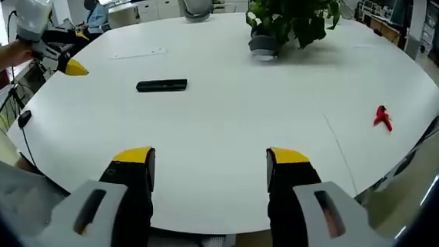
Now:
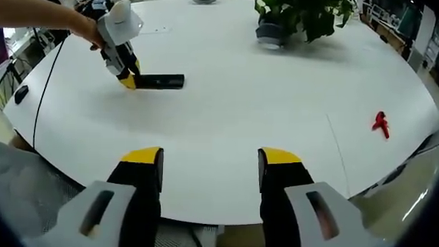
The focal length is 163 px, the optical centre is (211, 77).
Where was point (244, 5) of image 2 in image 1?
[237, 19]
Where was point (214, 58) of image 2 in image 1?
[210, 74]
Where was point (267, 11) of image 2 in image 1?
[258, 23]
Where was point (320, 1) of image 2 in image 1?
[308, 6]
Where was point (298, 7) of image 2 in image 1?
[288, 15]
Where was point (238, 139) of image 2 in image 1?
[240, 149]
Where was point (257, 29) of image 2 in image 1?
[250, 42]
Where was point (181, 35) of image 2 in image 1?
[177, 55]
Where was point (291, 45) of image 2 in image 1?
[284, 54]
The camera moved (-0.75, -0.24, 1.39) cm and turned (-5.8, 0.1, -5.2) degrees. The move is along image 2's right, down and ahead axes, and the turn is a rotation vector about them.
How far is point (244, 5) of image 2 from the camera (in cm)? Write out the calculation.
In image 1: (237, 19)
Lens distortion: too large to triangulate
Depth ≈ 87.7 cm
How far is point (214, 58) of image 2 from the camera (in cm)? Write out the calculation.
In image 1: (210, 74)
Lens distortion: small
With the camera's turn undone = (210, 74) rotated by (5.8, -0.1, 5.2) degrees = (211, 57)
Disparity in x = 211 - 214 = -3 px, too small to triangulate
Depth ≈ 46.0 cm
